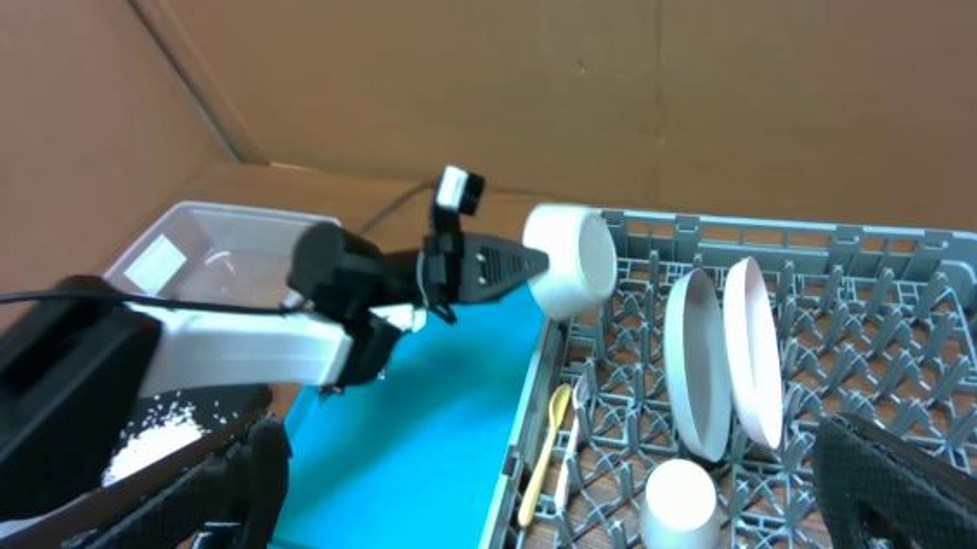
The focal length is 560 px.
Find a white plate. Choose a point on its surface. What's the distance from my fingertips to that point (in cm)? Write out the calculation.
Where the fingertips would meet: at (547, 440), depth ≈ 9.5 cm
White plate: at (698, 416), depth ≈ 51.8 cm
Forward = object depth - fingertip depth = 51.8 - 9.5 = 42.3 cm
Right of the fingertips ≈ 13.9 cm
Down from the fingertips ≈ 13.4 cm
Straight-line distance = sqrt(forward^2 + right^2 + down^2) = sqrt(42.3^2 + 13.9^2 + 13.4^2) = 46.5 cm
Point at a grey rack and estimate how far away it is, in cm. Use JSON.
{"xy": [910, 352], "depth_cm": 63.6}
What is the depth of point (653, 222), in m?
0.72
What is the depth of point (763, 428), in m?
0.49
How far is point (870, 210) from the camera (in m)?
0.75
